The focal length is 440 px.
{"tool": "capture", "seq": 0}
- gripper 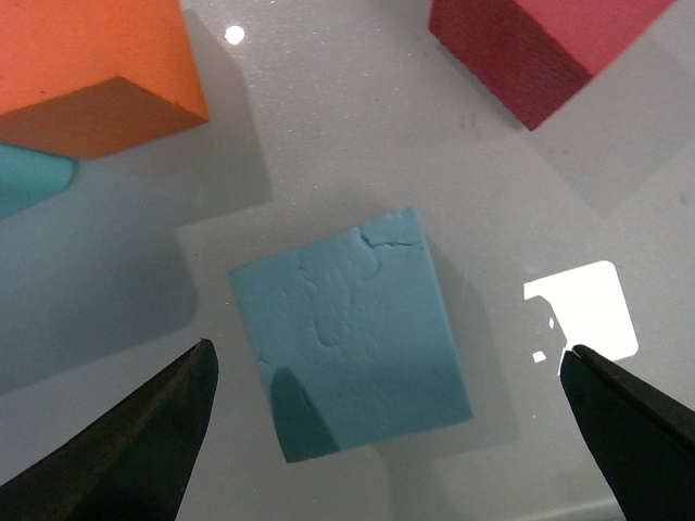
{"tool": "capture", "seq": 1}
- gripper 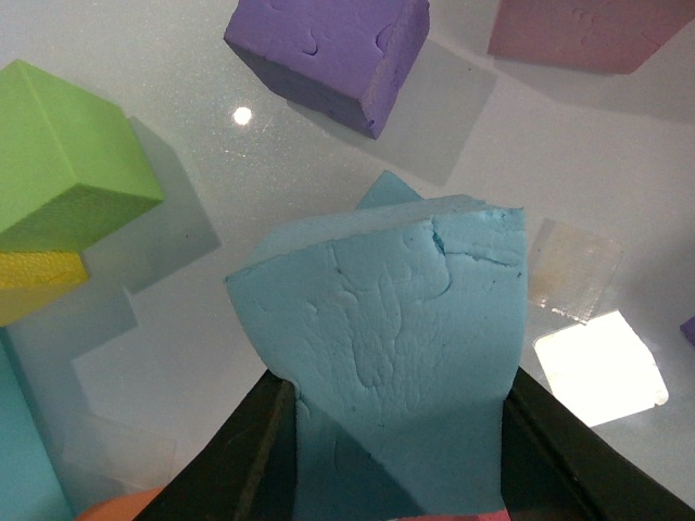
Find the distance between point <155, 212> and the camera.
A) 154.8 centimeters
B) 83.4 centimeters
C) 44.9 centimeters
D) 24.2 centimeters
D)
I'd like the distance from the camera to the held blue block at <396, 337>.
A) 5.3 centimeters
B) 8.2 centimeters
B)
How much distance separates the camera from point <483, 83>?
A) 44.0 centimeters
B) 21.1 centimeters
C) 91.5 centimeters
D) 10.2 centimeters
B)
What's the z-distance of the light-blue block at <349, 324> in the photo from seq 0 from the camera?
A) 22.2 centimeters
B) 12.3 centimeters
B)
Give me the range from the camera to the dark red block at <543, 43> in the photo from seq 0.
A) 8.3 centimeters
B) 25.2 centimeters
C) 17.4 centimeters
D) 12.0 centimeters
D)
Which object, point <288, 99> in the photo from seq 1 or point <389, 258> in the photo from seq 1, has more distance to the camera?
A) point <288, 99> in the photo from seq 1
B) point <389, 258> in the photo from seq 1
A)
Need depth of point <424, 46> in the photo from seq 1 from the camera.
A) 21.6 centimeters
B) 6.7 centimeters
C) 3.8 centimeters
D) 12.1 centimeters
A)
